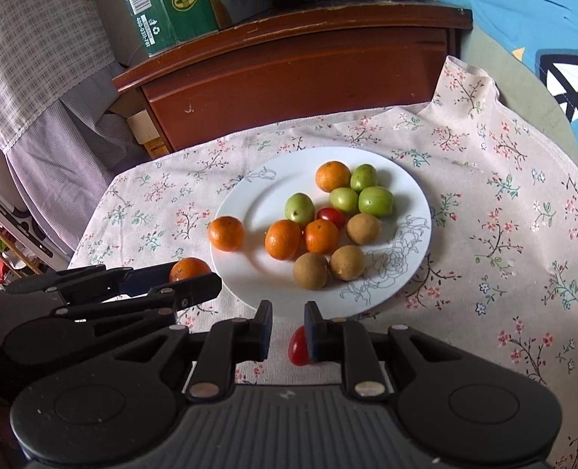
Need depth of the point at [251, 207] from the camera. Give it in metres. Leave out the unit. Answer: 0.291
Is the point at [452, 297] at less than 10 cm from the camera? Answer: no
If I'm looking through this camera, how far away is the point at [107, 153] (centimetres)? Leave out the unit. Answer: 51.2
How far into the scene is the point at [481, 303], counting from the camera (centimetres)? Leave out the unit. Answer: 17.4
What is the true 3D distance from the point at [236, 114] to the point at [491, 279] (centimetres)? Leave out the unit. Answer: 37.2
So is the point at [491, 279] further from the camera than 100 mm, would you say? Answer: yes
